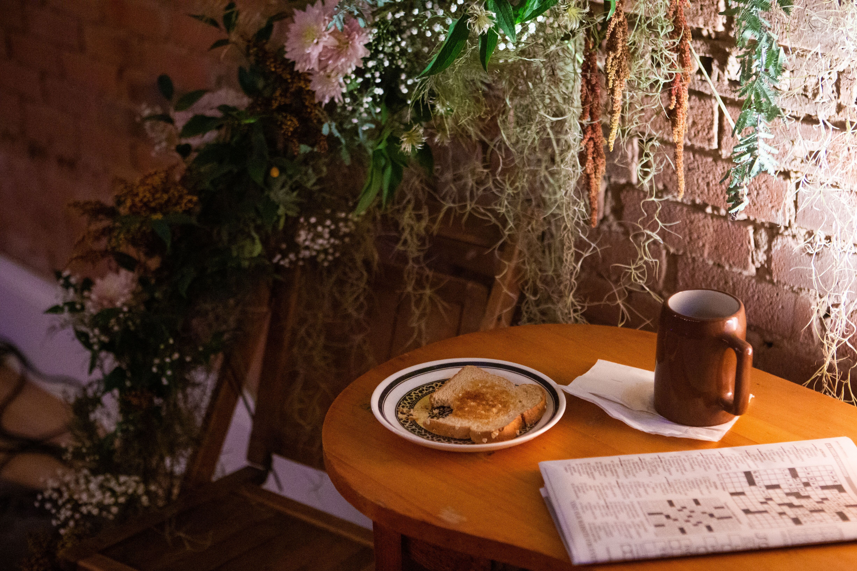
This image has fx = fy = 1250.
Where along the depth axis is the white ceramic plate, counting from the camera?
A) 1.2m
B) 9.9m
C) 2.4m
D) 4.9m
A
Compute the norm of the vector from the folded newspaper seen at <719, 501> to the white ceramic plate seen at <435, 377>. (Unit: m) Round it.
0.3m
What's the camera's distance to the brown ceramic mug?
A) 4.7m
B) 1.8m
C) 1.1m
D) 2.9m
C
